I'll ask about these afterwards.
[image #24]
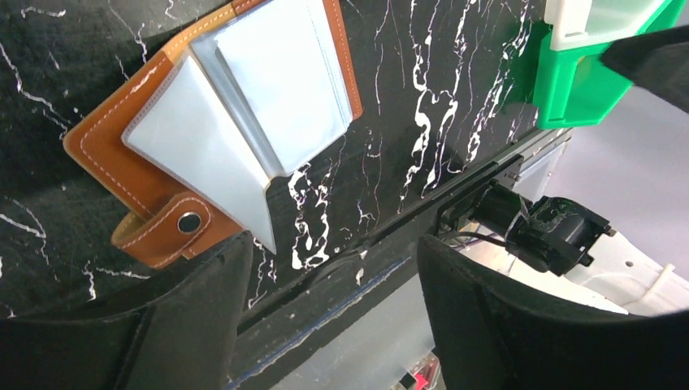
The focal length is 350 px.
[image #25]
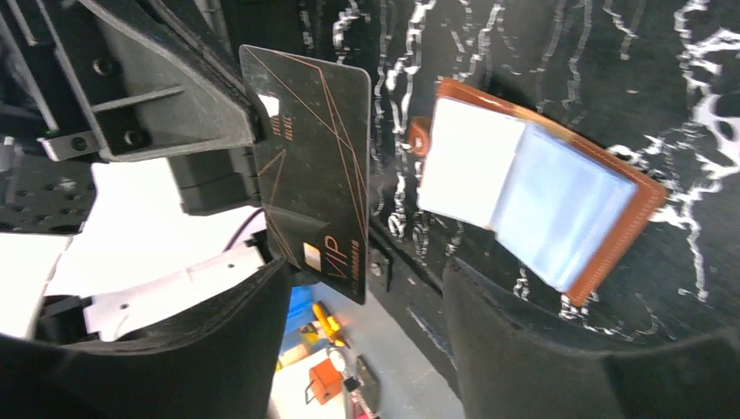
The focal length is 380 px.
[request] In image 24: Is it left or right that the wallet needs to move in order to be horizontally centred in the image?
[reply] right
